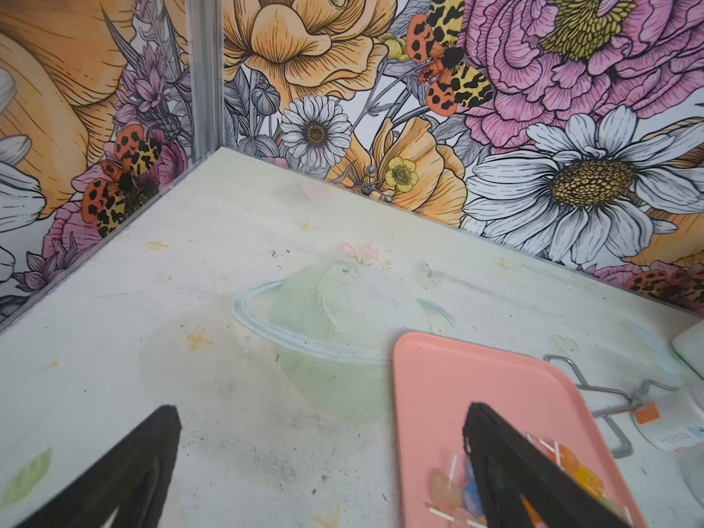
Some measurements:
From where the picture was taken, the spot at (x=521, y=420) is about 327 mm away.
The estimated distance from the spot at (x=88, y=225) to the spot at (x=138, y=62) is 196 mm.
The spot at (x=38, y=379) sits 220 mm from the camera.
From the camera, the spot at (x=88, y=225) is more distant than the spot at (x=126, y=430) by 117 mm.
Comparing the spot at (x=138, y=62) and the spot at (x=100, y=331), the smaller distance from the camera belongs to the spot at (x=100, y=331).
Looking through the camera, the spot at (x=429, y=371) is about 333 mm away.
The distance from the spot at (x=429, y=371) to the spot at (x=38, y=379) is 355 mm.
